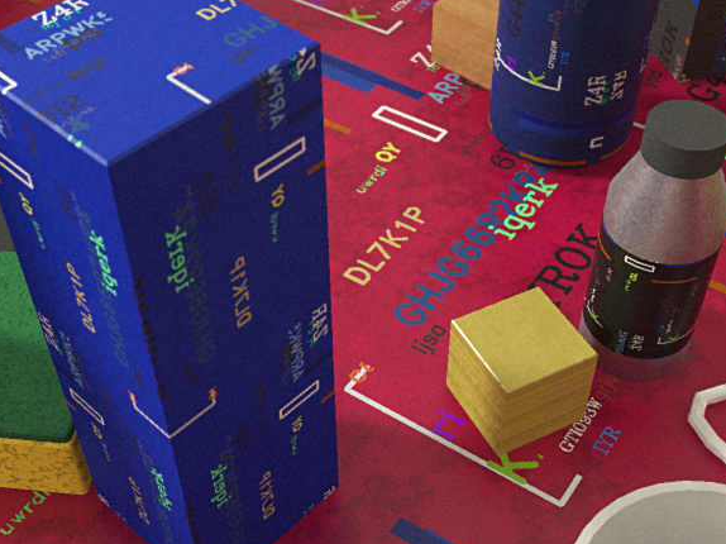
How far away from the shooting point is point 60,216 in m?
0.27

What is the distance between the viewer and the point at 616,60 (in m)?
0.50

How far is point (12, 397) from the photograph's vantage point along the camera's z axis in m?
0.39

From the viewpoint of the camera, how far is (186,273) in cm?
27.5

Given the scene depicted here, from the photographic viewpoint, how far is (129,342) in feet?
0.94

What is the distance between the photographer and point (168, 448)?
31.2 centimetres

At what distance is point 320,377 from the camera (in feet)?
1.17

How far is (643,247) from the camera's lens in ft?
1.30

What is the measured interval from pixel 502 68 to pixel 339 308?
14.8cm

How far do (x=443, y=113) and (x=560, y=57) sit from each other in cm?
10.0

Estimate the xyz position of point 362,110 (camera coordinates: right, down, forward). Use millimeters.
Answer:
(0, -88, 583)

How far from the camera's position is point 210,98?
252 millimetres

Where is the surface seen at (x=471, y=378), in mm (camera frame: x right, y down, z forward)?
(43, 42, 418)

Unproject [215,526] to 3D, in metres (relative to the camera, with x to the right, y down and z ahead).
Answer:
(-0.049, 0.085, 0.353)
